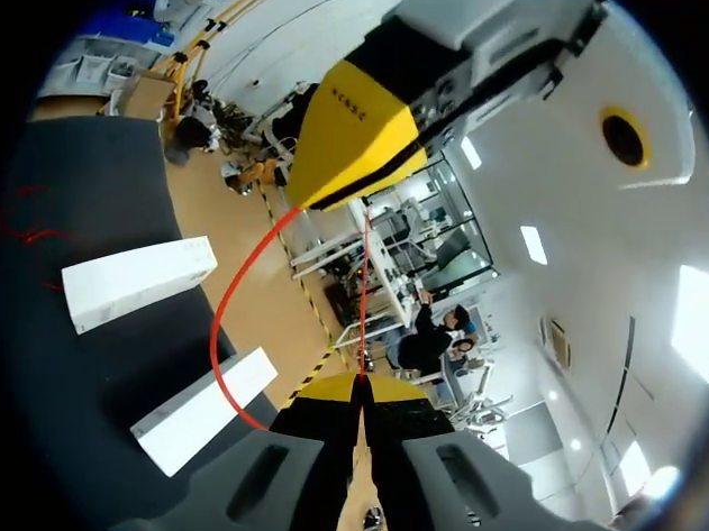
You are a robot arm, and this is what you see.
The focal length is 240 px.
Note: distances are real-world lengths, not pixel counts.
Q1. Distance, the spot at pixel (527,324) to the spot at pixel (494,165)?
A1. Close to 10.6 feet.

Q2. Not the pixel distance, the real one: how far is the spot at pixel (500,433) from the spot at pixel (507,337)?
A2. About 8.5 feet apart.

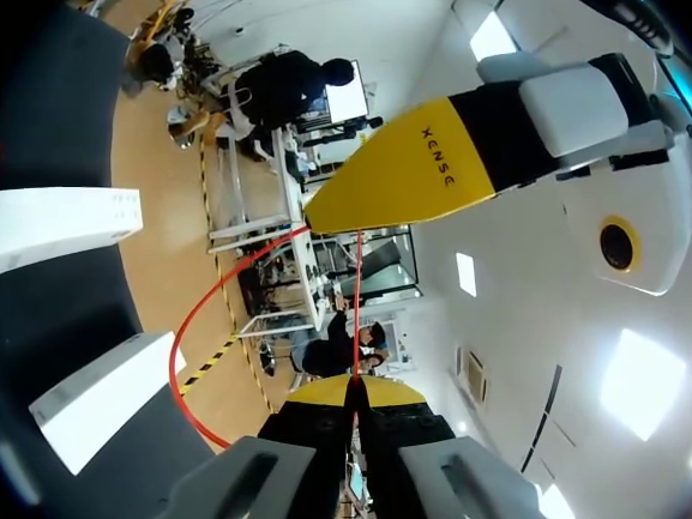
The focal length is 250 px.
Q3. Distance, the spot at pixel (463,336) to the spot at pixel (465,386)?
A3. Close to 3.3 feet.

Q4. Not the pixel distance, the real one: how far is the spot at pixel (264,209) from the spot at pixel (512,219)?
A4. About 9.9 feet apart.

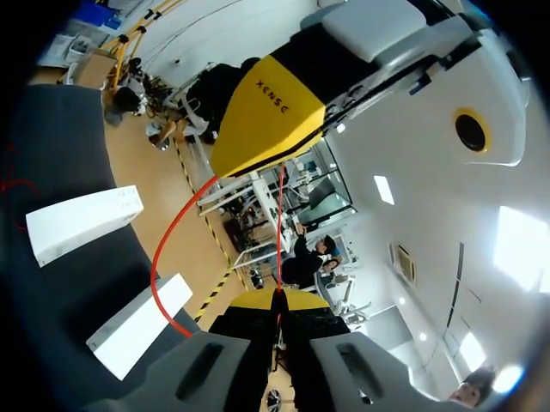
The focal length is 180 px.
Q5. Distance, the spot at pixel (172,204) to the spot at pixel (243,245)?
A5. Close to 3.9 feet.

Q6. Not the pixel distance, the real one: how far is the spot at pixel (393,103) from the spot at pixel (378,271)?
A6. About 14.8 feet apart.

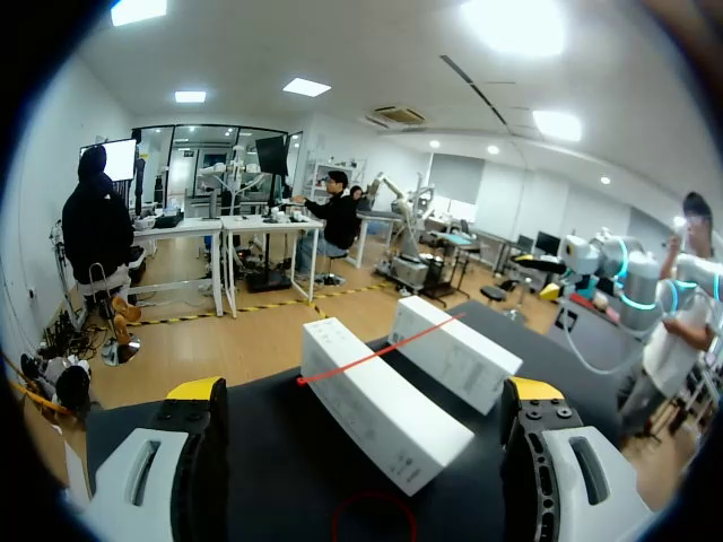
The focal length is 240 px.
Q7. Distance, the spot at pixel (199,106) to the spot at pixel (266,229)?
A7. Close to 13.9 feet.

Q8. Not the pixel distance, the real one: how far is the spot at pixel (479,287) from the spot at pixel (185,379)?
A8. About 12.6 feet apart.

